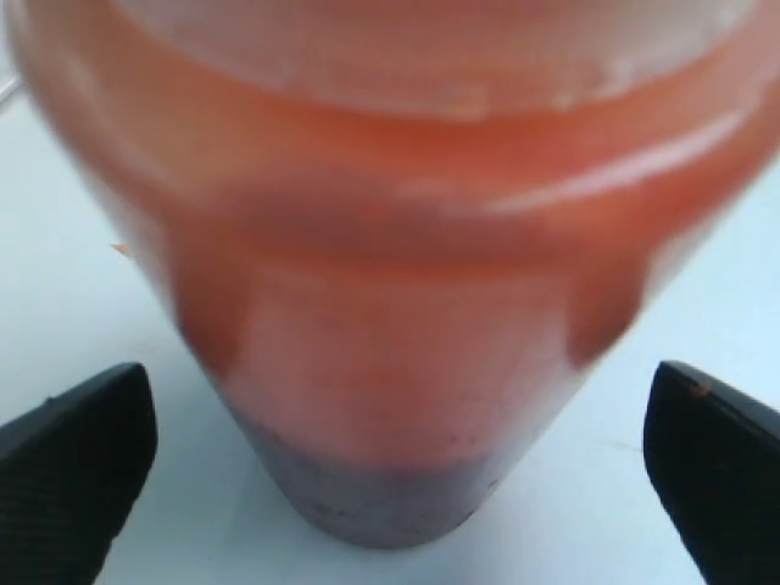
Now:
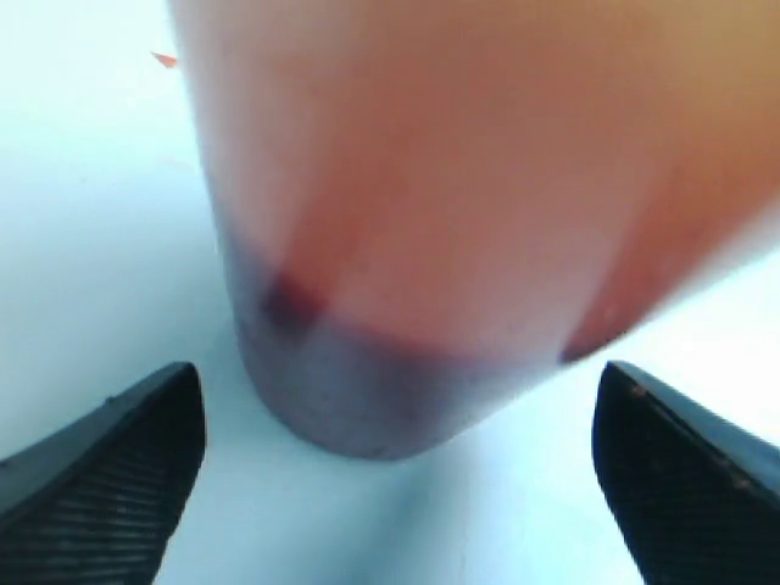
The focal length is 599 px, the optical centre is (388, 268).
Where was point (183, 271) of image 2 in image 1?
[171, 437]
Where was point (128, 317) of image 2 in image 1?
hidden
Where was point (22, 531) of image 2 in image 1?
out of view
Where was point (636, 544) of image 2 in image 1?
on the gripper
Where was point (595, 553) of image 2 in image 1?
out of view
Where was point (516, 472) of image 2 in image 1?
[518, 566]
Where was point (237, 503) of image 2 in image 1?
out of view
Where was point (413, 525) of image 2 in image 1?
out of view
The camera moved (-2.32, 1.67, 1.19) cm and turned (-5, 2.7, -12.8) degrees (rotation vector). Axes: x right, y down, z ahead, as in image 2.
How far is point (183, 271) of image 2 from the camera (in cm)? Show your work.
Match in image 1: (171, 437)
Lens distortion: small
Corrected for the turn = (171, 437) rotated by (5, -2.7, 12.8) degrees = (116, 330)
Disparity in x = 116 - 183 = -67 px
Pixels from centre = 116 - 388 = -272 px
Depth = (focal length * move right - pixels from centre * move ahead) / disparity = (599 * (-2.32) - (-272) * 1.19) / (-67) = (-1389.68 - (-323.68)) / (-67) = -1066 / (-67) = 15.9 cm
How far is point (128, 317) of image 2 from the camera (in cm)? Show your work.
Match in image 1: hidden, so can't triangulate
Estimated depth: about 15.4 cm
